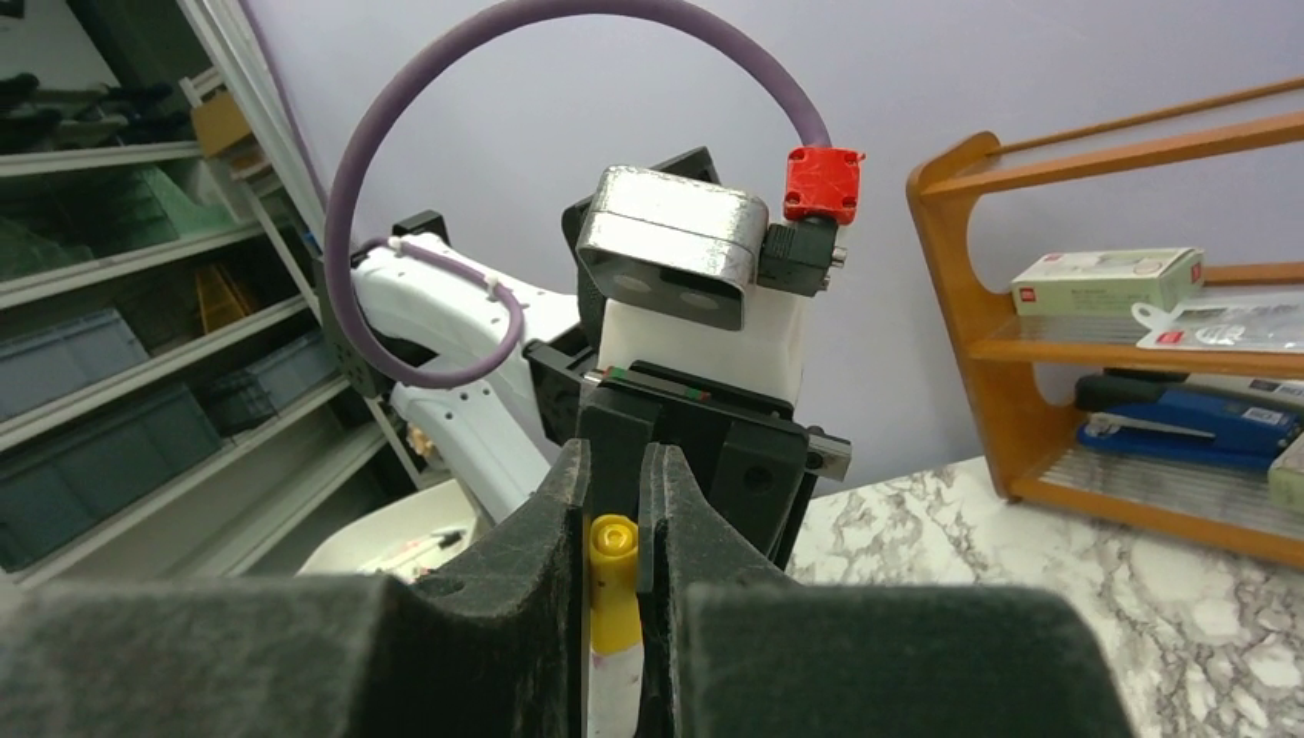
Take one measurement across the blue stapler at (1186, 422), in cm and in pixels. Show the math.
True size ≈ 5.6 cm
Edges: (1182, 461), (1191, 389)
Size in pixels = √((1191 − 1182)² + (461 − 389)²) = 73 px
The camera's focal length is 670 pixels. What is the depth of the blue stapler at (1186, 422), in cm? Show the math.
Depth = focal length × true size / size in pixels = 670 × 5.6 / 73 = 51.4 cm
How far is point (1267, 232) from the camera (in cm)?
59.1
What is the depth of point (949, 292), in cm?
53.0
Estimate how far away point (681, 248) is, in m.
0.15
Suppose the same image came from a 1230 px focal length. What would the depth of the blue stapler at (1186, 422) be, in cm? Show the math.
Depth = focal length × true size / size in pixels = 1230 × 5.6 / 73 = 94.4 cm
